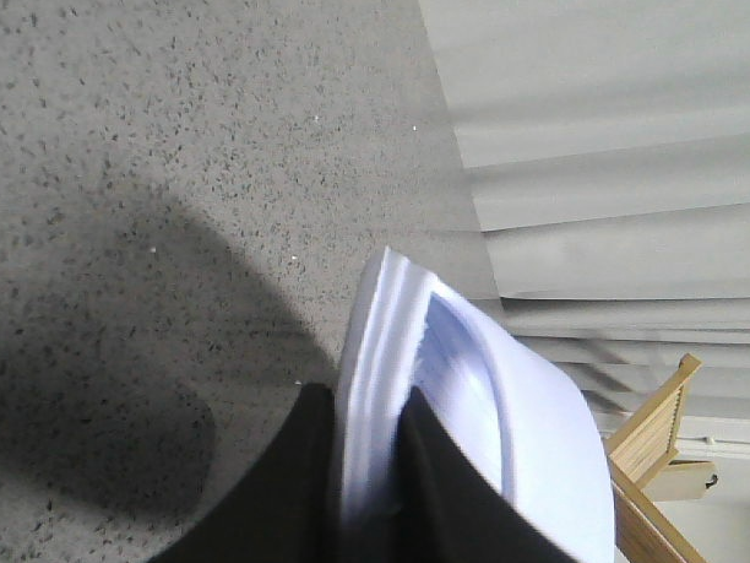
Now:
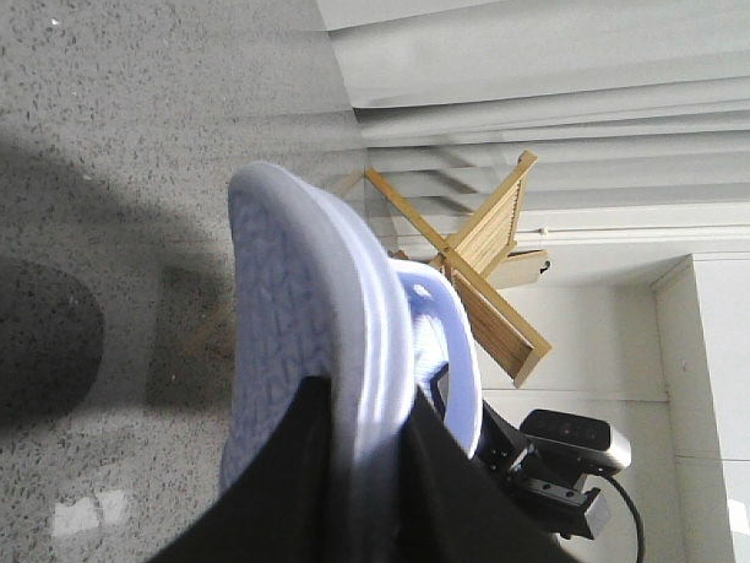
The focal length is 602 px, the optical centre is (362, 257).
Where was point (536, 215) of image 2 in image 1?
[699, 421]
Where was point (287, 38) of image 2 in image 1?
[450, 243]
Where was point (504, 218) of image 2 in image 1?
[663, 424]
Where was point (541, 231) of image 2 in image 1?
[706, 439]
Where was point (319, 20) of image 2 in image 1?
[476, 223]
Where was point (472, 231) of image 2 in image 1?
[629, 435]
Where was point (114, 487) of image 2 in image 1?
out of view
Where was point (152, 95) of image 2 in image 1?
[346, 304]
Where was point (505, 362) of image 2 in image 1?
out of view
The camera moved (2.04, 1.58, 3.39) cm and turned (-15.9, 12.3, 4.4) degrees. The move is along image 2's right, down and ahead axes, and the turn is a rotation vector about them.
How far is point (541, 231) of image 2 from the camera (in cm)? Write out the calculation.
Same point in image 1: (706, 439)
Lens distortion: small
Without the rotation = (706, 439) rotated by (15.9, -12.3, -4.4) degrees = (547, 239)
Shift in y = 239 - 231 = 8 px, too small to triangulate
Estimated depth ≈ 147.3 cm
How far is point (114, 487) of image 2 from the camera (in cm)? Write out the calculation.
Same point in image 1: out of view, so can't triangulate
Estimated depth ≈ 27.5 cm
